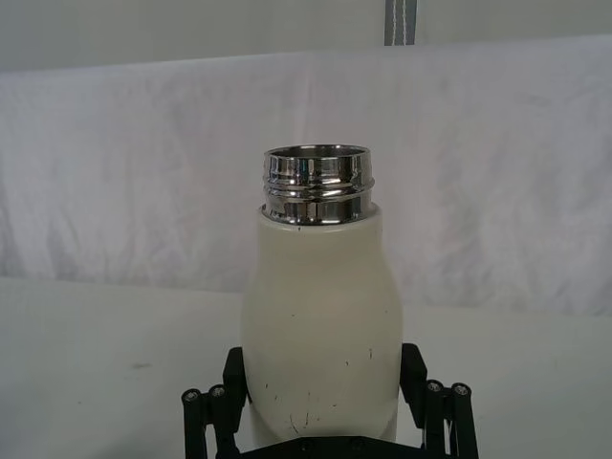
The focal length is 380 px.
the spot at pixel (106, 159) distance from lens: 565 millimetres
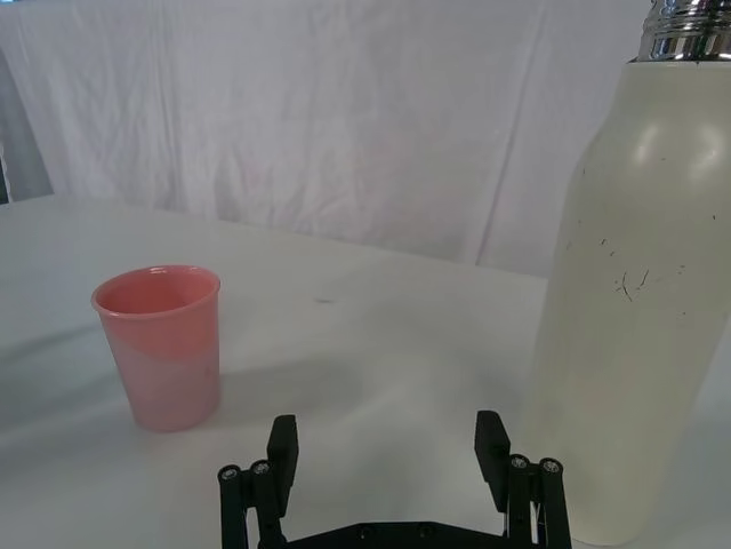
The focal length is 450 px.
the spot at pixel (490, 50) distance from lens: 494 millimetres
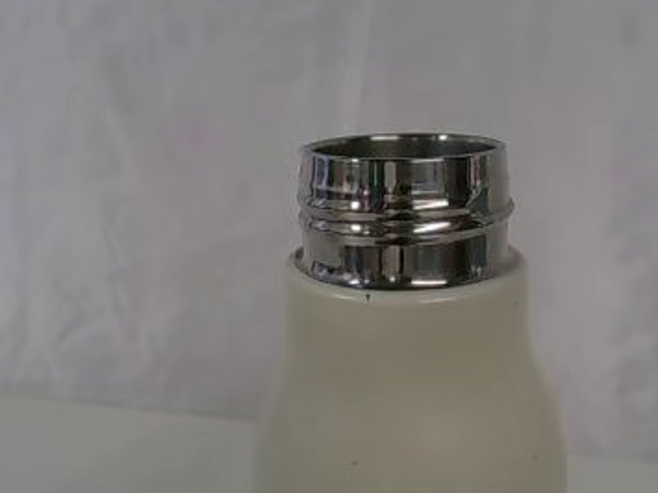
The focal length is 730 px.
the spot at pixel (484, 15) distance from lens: 468 millimetres
